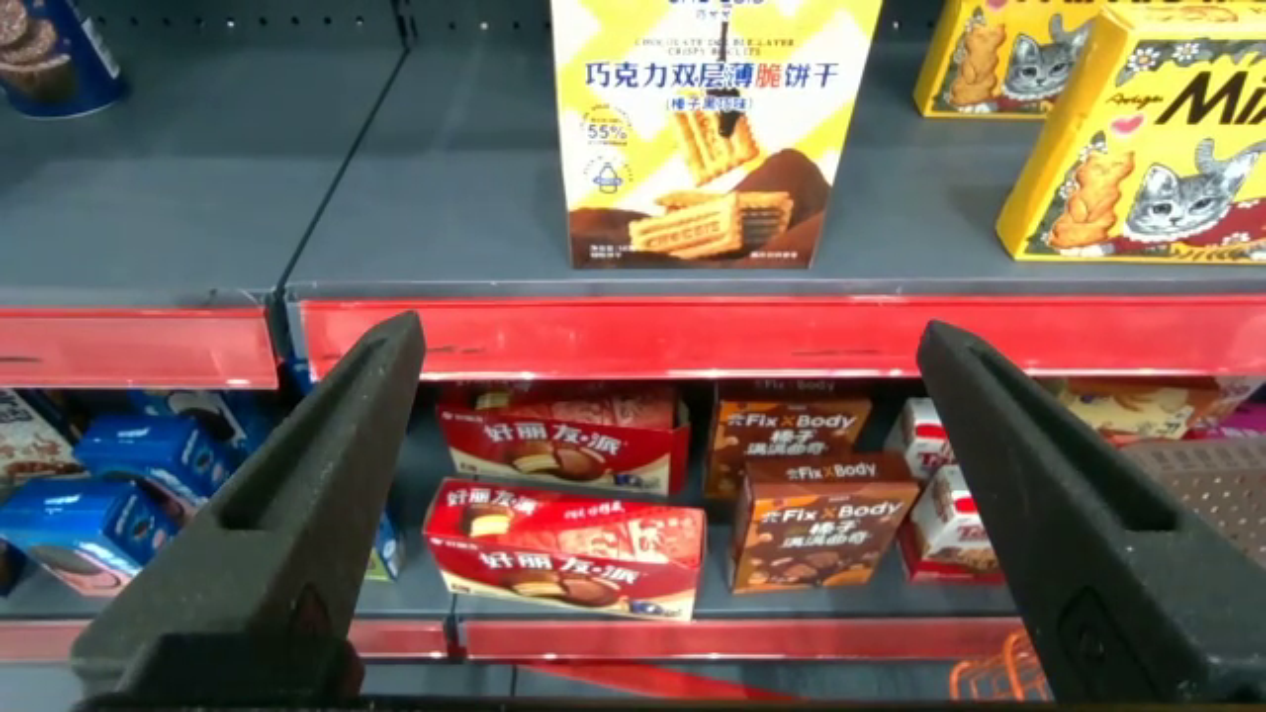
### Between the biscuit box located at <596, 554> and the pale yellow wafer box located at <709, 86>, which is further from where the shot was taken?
biscuit box

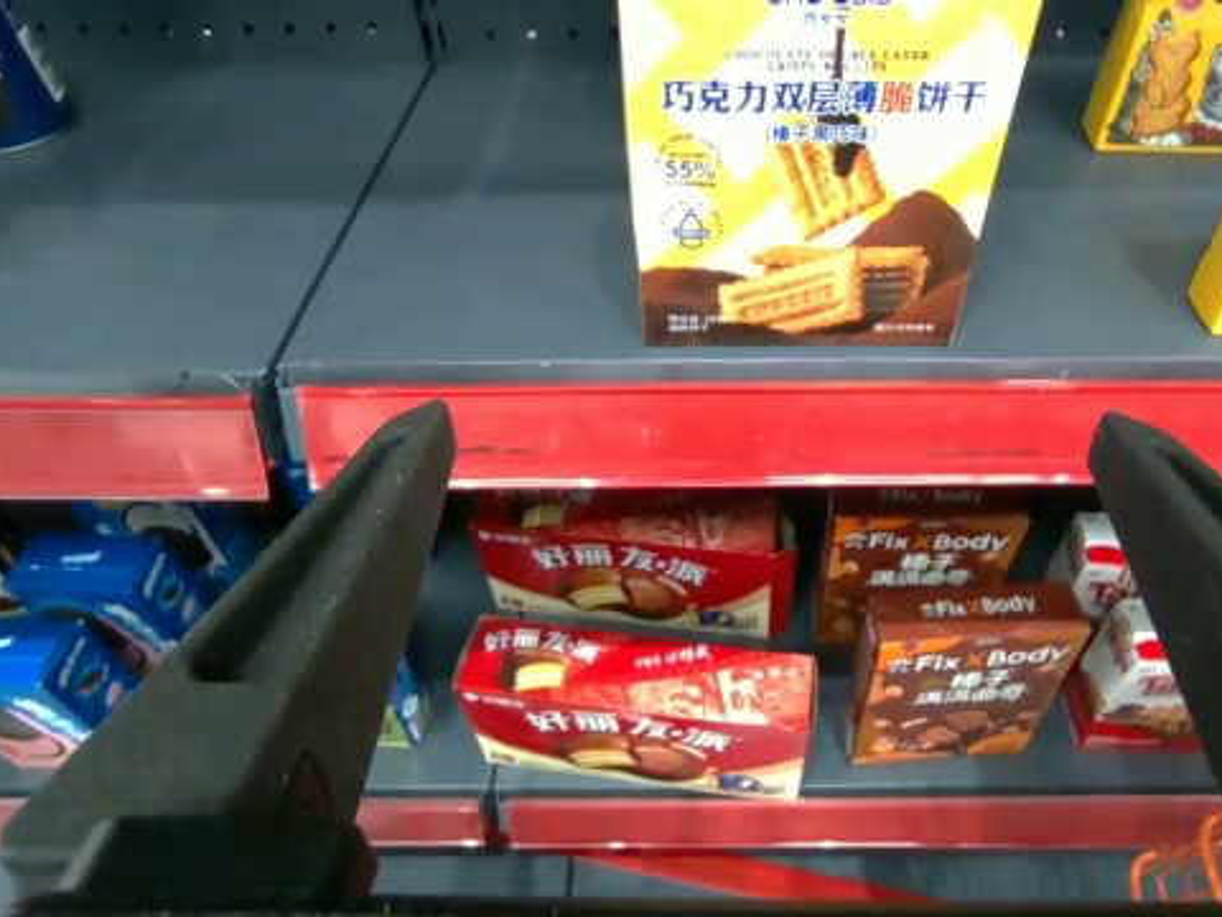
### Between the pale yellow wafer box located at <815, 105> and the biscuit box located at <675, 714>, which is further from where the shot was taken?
biscuit box

